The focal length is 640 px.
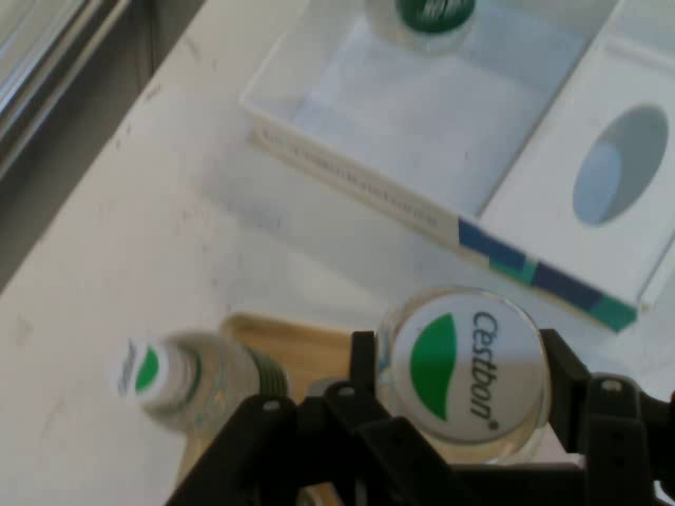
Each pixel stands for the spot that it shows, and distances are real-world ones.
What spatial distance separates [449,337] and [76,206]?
46.3cm

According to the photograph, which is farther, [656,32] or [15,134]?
[15,134]

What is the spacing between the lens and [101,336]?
50.7 centimetres

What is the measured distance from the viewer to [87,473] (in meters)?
0.479

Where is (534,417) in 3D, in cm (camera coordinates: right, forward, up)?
(4.7, 15.5, -4.0)

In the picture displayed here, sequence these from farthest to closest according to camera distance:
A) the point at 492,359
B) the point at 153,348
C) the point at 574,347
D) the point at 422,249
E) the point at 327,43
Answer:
the point at 327,43 > the point at 422,249 > the point at 574,347 > the point at 153,348 > the point at 492,359

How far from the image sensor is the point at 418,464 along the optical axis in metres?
0.102

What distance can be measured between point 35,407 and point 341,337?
0.816 ft

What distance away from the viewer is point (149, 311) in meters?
0.505

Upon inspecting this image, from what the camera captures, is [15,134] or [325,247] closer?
[325,247]

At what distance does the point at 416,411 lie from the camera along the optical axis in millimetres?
154

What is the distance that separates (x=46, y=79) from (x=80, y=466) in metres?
0.370

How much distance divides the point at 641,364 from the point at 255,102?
1.048ft

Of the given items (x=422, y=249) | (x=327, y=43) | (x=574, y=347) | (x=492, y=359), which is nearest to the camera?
(x=492, y=359)

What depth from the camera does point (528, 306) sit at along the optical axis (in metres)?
0.445

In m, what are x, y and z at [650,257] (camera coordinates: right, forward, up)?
(0.178, 0.368, -0.003)

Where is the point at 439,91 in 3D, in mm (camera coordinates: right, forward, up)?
(80, 505, 127)

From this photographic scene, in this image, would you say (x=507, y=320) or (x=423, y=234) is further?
(x=423, y=234)

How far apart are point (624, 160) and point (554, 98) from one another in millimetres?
72

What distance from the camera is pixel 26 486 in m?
0.486

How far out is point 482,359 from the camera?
0.160 m

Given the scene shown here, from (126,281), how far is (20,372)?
0.109 m

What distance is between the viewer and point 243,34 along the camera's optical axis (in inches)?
22.08
